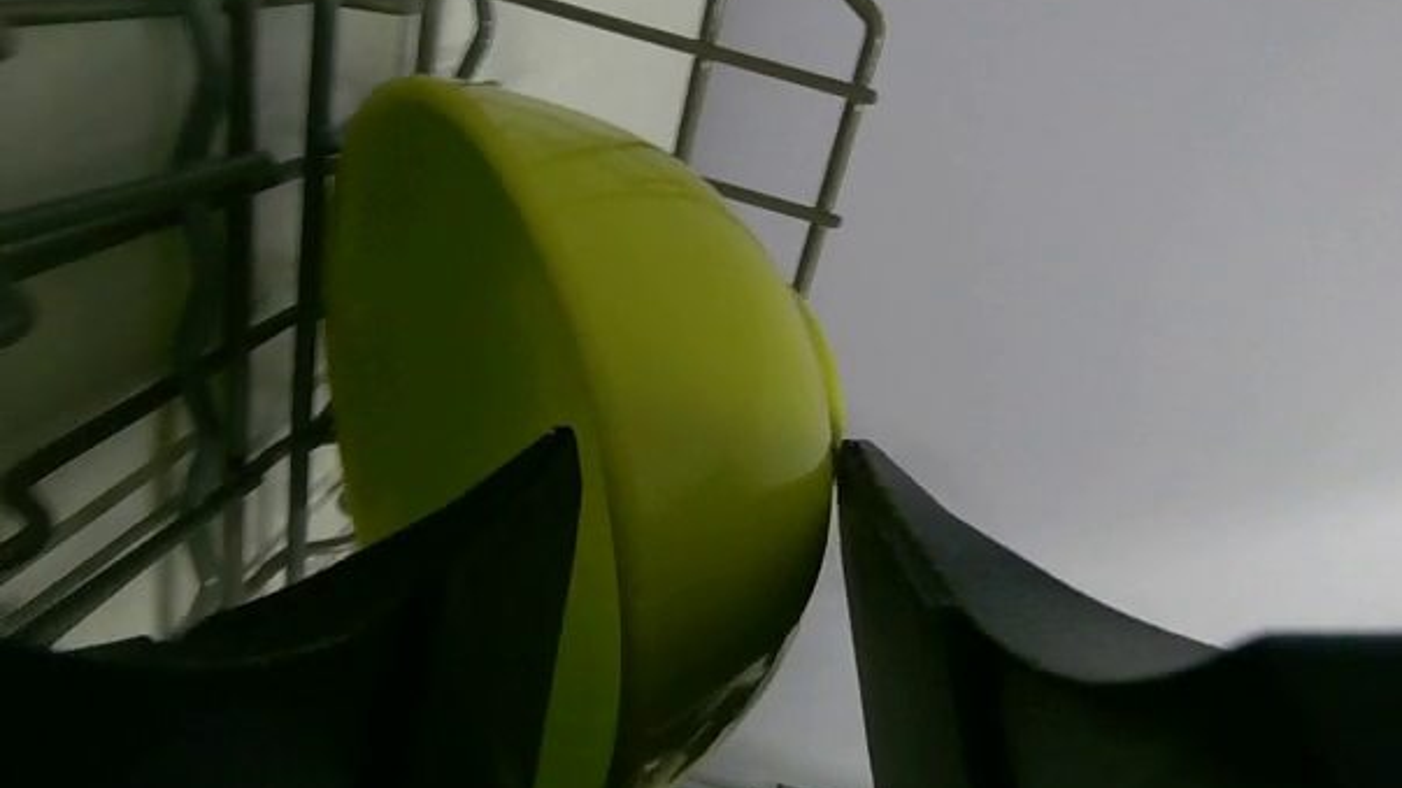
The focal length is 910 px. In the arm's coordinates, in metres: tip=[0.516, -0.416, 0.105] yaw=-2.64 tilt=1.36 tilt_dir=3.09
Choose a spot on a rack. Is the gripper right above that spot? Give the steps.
Rack: at (203, 203)
Where the gripper would land: (250, 331)
Gap right in the image ≈ 0.016 m (as if seen from straight overhead; perspective puts the point's pixel left of the landing spot)
Gap up in the image ≈ 0.024 m
Image right, in the arm's axes = (cos(yaw), sin(yaw)) = (cos(-2.64), sin(-2.64)) = (-0.877, -0.481)
Image up, in the arm's axes = (-sin(yaw), cos(yaw)) = (0.481, -0.877)
Move = gap right × image right + gap up × image up = 0.016 × (-0.877, -0.481) + 0.024 × (0.481, -0.877) = (-0.002, -0.029) m
New position = tip + move = (0.516, -0.416) + (-0.002, -0.029) = (0.514, -0.445) m
Distance to move = √((-0.002)² + (-0.029)²) = 0.029 m
Lined up (within 0.02 m)? 0.029 ≥ 0.02, so no
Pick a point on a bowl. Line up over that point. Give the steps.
Bowl: at (680, 335)
Where the gripper would land: (250, 331)
Gap right in the image ≈ 0.013 m
Gap up in the image ≈ 0.038 m
Image right, in the arm's axes = (cos(yaw), sin(yaw)) = (cos(-2.64), sin(-2.64)) = (-0.877, -0.481)
Image up, in the arm's axes = (-sin(yaw), cos(yaw)) = (0.481, -0.877)
Move = gap right × image right + gap up × image up = 0.013 × (-0.877, -0.481) + 0.038 × (0.481, -0.877) = (0.007, -0.040) m
New position = tip + move = (0.516, -0.416) + (0.007, -0.040) = (0.523, -0.456) m
Distance to move = √(0.007² + (-0.040)²) = 0.041 m
Lined up already (within 0.02 m)? 0.041 ≥ 0.02, so no
